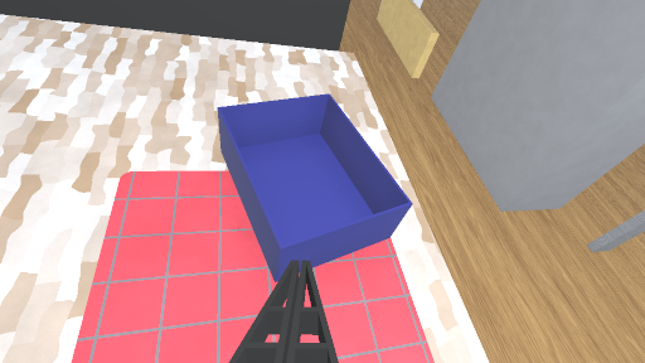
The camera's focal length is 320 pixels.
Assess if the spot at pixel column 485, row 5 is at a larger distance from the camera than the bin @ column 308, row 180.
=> yes
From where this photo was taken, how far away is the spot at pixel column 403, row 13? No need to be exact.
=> 222 cm
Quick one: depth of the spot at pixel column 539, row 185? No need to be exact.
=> 133 cm
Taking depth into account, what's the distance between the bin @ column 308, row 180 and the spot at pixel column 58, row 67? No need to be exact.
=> 40 cm
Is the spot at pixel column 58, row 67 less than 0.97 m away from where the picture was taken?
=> yes
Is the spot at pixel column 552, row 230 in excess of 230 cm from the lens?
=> no
